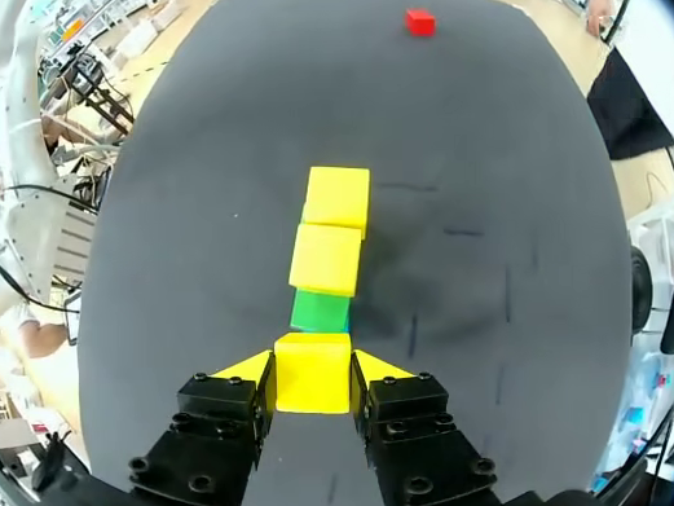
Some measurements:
Straight-line distance, point 205,40 to the yellow cube near 313,373: 20.0 inches.
When the yellow cube near 313,373 and point 205,40 are compared by camera distance, the farther is point 205,40.
The camera sees point 510,183 at a depth of 8.4 inches.
Measured from the camera, point 474,309 is 7.7 inches away.
The distance separating point 538,227 and point 521,427 is roughly 7.2 inches.
Point 538,227 appears at a camera distance of 8.0 inches.
Ranking point 531,350 and point 478,74 by depth, the farther comes out as point 478,74.
